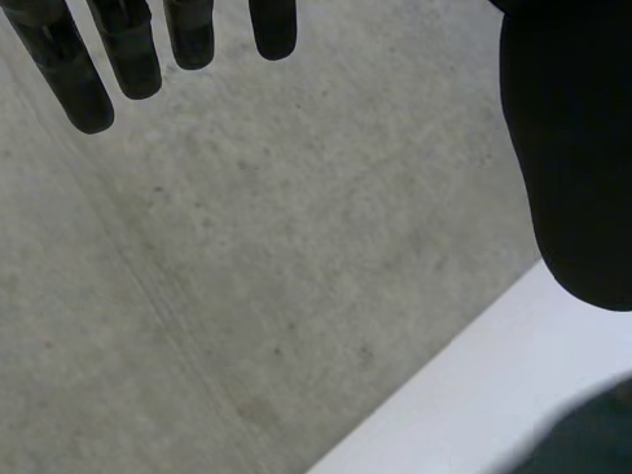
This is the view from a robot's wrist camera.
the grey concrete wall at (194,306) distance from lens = 0.66 meters
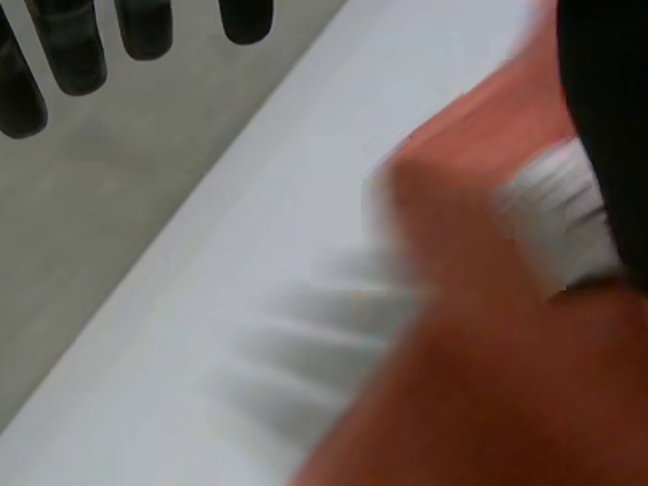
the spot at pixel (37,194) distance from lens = 0.55 meters
